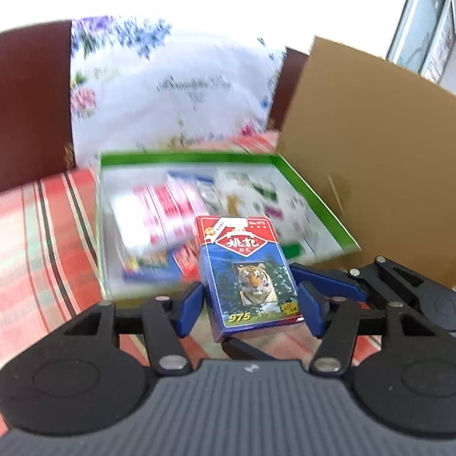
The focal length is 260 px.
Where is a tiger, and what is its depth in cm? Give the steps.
Pixel: (255, 284)
Edge pixels: (240, 290), (273, 285)
Size in the image = √((273 − 240)² + (290 − 285)²) = 33 px
Physical size ≈ 2.1 cm
Distance = focal length × physical size ÷ size in the image = 260 × 2.1 ÷ 33 = 16.5 cm
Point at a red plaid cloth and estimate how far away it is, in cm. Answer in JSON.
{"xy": [35, 232], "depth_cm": 24.9}
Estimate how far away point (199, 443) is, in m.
0.037
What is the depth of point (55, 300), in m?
0.203
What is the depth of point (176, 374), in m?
0.057
